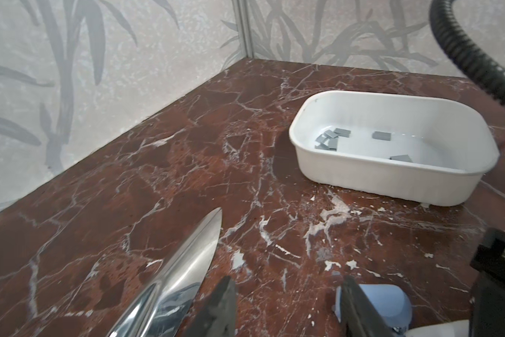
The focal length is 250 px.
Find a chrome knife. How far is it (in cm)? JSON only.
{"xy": [143, 330], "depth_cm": 21.2}
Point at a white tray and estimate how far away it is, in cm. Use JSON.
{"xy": [439, 132], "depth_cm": 39.2}
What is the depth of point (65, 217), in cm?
34.8
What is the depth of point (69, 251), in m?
0.306
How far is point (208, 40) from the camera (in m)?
0.727
